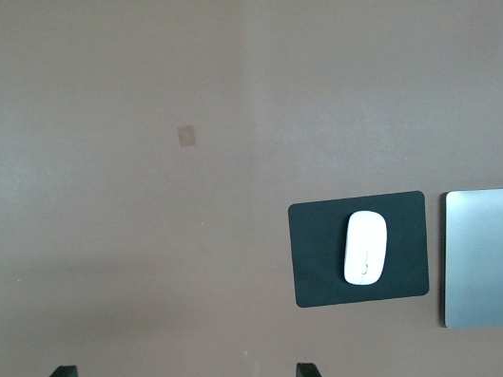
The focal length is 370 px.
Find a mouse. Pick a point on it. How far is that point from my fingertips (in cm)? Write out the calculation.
Where the fingertips would meet: pixel (189, 371), depth ≈ 16.4 cm
Mouse: pixel (366, 232), depth ≈ 54.5 cm
Ahead = object depth − fingertip depth = 54.5 − 16.4 = 38.1 cm
Right of the fingertips ≈ 23.9 cm
Down from the fingertips ≈ -6.2 cm
Total distance = √(ahead² + right² + down²) = √(38.1² + 23.9² + (-6.2)²) = 45.4 cm
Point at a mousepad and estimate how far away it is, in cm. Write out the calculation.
Pixel: (318, 223)
Opposite edges: (292, 256), (426, 242)
Size in pixels = √((426 − 292)² + (256 − 242)²) = 135 px
Actual size ≈ 20.6 cm
Distance from the camera = focal length × actual size / size in pixels = 370 × 20.6 / 135 = 56.5 cm
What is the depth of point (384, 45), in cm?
52.7
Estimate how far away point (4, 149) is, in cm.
55.6
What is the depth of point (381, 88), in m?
0.534
